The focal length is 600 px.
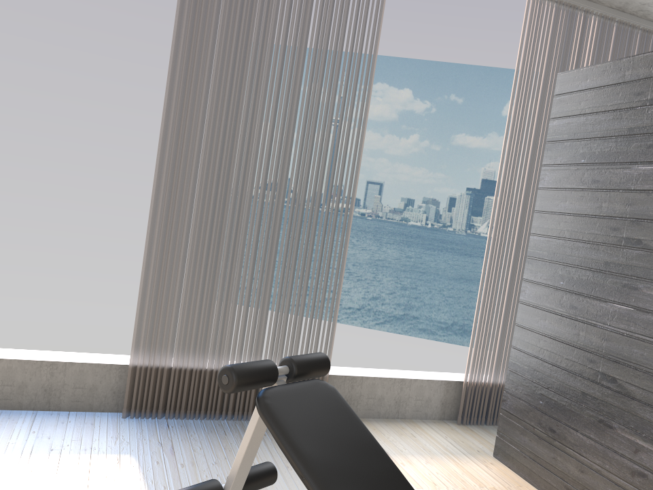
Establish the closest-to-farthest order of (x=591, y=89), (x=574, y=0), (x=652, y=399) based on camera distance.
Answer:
(x=652, y=399), (x=591, y=89), (x=574, y=0)

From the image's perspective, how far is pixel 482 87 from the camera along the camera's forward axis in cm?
3144

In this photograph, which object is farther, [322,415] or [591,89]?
[591,89]

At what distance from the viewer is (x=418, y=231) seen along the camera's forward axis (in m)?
32.3

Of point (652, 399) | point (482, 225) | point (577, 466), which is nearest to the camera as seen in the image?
point (652, 399)

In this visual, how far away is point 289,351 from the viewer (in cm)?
341

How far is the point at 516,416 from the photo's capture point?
3.24 meters

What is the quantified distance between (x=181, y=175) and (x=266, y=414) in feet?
5.77

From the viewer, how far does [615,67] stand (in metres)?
2.87

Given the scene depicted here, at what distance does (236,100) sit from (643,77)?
1.95 metres

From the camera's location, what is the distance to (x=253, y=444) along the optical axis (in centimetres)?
195

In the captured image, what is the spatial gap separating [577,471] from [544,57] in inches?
95.5

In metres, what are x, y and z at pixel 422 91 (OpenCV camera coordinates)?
(5.13, -8.15, 32.02)

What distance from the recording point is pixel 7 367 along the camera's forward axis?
3013 millimetres

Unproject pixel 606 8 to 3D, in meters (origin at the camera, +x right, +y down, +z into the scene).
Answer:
(1.78, -1.50, 3.82)

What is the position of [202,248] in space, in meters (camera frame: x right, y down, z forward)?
(-0.66, 0.02, 3.22)

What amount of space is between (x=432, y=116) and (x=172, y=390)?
30439 millimetres

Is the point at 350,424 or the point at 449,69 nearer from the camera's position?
the point at 350,424

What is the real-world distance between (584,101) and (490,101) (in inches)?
1183

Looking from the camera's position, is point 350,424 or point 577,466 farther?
point 577,466

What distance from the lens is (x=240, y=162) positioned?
3.24 metres

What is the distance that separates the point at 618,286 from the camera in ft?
8.84

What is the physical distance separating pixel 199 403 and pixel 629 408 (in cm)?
211
